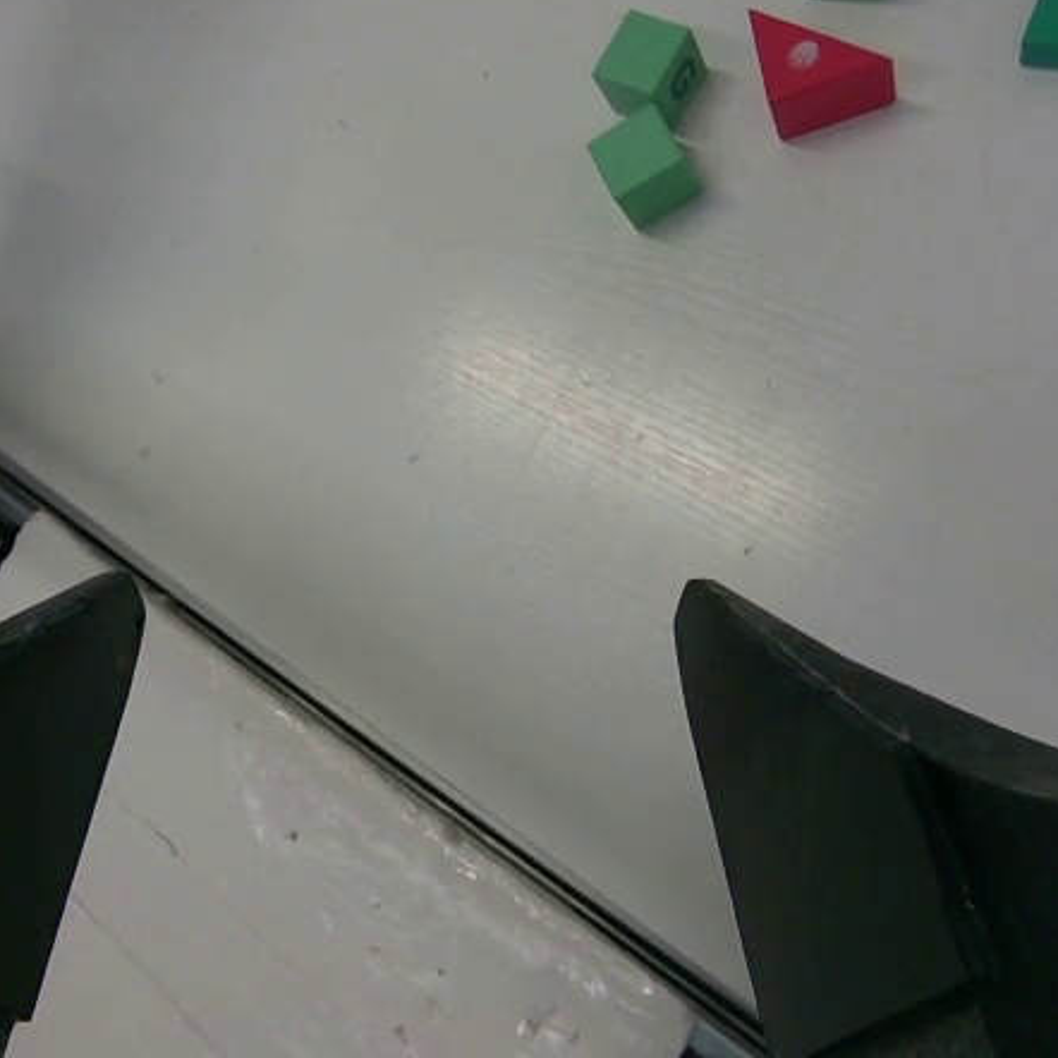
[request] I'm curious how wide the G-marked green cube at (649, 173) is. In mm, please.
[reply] 29 mm
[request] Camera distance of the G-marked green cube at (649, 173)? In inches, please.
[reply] 13.8 in
